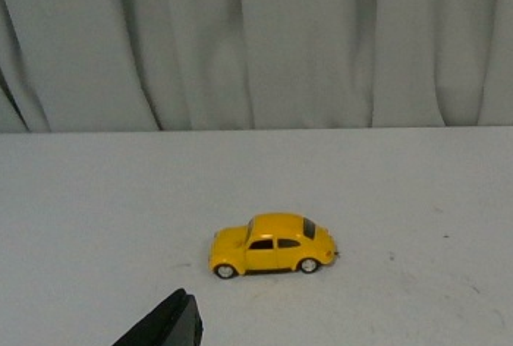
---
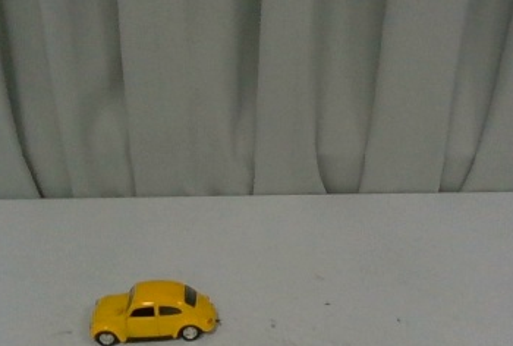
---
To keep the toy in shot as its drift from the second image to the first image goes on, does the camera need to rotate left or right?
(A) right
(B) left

A

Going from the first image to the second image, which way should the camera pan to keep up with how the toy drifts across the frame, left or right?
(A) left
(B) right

A

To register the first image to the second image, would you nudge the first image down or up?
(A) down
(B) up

A

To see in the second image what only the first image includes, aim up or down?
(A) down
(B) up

A

